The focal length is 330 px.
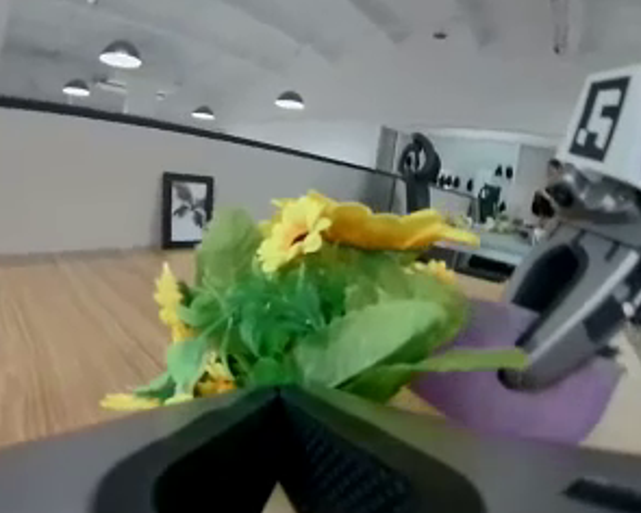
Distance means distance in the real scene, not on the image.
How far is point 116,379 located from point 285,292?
0.189 meters

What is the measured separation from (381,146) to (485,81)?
7.163ft

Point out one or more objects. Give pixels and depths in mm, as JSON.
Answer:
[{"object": "plant", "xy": [305, 305], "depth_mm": 126}]

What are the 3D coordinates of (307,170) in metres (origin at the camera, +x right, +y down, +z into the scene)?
(-0.035, -0.252, 0.936)

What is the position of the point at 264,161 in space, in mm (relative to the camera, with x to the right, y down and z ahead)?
(-140, -239, 792)

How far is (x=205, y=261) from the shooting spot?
0.423 ft

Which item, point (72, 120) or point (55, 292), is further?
point (72, 120)

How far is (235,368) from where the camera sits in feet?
0.396

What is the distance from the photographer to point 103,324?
0.285 m

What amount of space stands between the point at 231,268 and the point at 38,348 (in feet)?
0.772

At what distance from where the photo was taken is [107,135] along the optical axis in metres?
0.473

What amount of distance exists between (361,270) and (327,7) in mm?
5328

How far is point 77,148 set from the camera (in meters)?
0.437

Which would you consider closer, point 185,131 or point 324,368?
point 324,368

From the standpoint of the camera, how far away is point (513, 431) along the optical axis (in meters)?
0.182

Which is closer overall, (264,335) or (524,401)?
(264,335)

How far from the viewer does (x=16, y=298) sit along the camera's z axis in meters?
0.278

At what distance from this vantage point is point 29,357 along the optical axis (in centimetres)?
20.3
